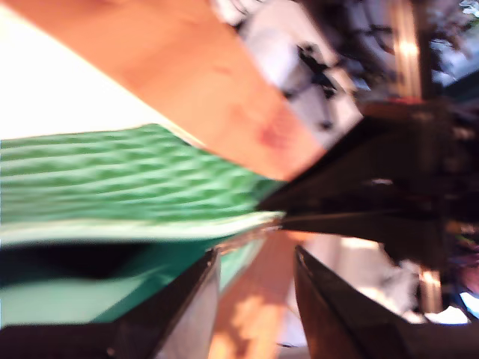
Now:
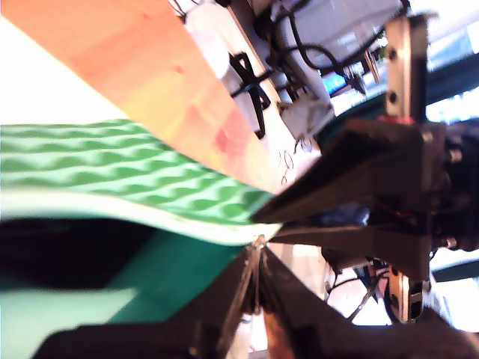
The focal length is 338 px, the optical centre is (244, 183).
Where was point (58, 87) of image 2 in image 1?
[39, 93]
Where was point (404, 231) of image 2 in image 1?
[400, 216]
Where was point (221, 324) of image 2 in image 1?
on the gripper
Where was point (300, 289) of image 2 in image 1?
on the gripper
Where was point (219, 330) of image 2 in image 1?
on the gripper
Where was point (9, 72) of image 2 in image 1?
out of view
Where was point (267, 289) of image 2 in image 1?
on the gripper
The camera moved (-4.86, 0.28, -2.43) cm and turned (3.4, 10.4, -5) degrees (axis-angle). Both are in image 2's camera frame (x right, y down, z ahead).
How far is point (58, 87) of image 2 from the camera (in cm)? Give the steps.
Same point in image 1: (39, 93)
Lens distortion: small
With the camera's turn undone = (39, 93) rotated by (-3.4, -10.4, 5) degrees = (-42, 81)
Shift in x = -42 - 58 = -100 px
Pixels from centre = -42 - 244 = -286 px
Depth = (focal length * move right - pixels from centre * move ahead) / shift = (338 * (-4.86) - (-286) * (-2.43)) / (-100) = (-1642.68 - 694.98) / (-100) = -2337.66 / (-100) = 23.4 cm
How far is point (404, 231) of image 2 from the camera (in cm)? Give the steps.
Same point in image 1: (400, 216)
Lens distortion: small
With the camera's turn undone = (400, 216) rotated by (-3.4, -10.4, 5) degrees = (328, 244)
Shift in x = 328 - 404 = -76 px
Pixels from centre = 328 - 244 = 84 px
Depth = (focal length * move right - pixels from centre * move ahead) / shift = (338 * (-4.86) - 84 * (-2.43)) / (-76) = (-1642.68 - (-204.12)) / (-76) = -1438.56 / (-76) = 18.9 cm
